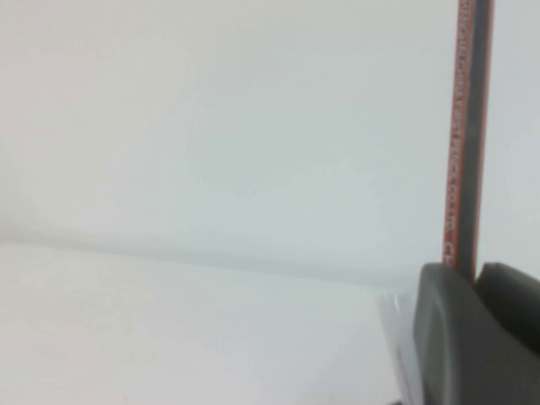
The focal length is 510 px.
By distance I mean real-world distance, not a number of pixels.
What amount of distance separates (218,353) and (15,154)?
474 millimetres

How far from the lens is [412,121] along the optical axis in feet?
1.40

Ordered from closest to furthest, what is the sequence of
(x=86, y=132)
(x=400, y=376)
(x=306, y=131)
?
1. (x=400, y=376)
2. (x=306, y=131)
3. (x=86, y=132)

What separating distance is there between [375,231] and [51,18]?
1.467 ft

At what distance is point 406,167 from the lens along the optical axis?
0.44 meters

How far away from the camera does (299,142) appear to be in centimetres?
49.2

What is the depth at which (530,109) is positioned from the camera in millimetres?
373

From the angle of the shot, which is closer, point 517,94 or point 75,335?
point 517,94

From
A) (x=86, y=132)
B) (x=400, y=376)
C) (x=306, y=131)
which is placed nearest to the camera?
(x=400, y=376)

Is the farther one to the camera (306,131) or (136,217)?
(136,217)

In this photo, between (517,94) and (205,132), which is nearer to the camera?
(517,94)

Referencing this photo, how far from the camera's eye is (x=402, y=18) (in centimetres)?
40.2

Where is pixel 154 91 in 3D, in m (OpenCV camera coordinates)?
(-0.120, -0.129, 0.565)

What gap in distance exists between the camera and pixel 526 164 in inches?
15.32

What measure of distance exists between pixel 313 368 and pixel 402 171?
0.604ft

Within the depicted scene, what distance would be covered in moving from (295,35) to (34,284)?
0.49 metres

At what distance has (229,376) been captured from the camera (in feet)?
1.34

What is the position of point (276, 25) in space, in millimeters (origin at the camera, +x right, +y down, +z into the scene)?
(12, -165, 461)

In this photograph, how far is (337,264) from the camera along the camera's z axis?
0.53m

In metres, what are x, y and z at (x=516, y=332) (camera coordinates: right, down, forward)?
(0.045, 0.022, 0.091)

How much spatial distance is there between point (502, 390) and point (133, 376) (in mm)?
421

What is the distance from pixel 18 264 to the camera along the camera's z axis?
0.79 m

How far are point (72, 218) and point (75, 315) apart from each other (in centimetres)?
18.9
